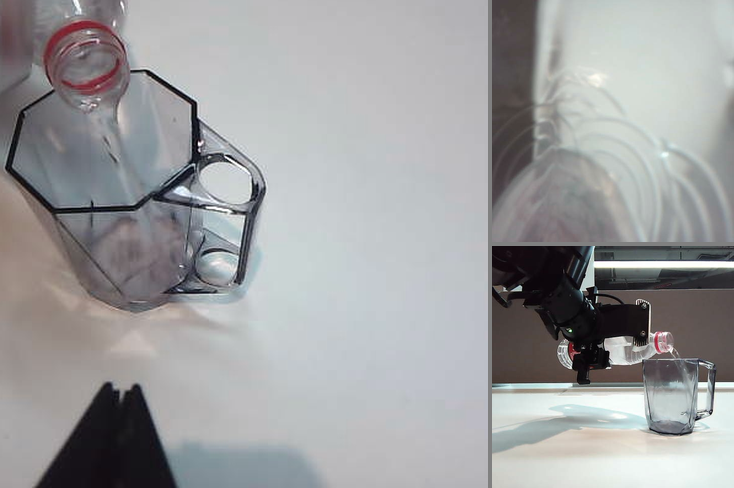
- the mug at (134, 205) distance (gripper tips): 11.5 cm.
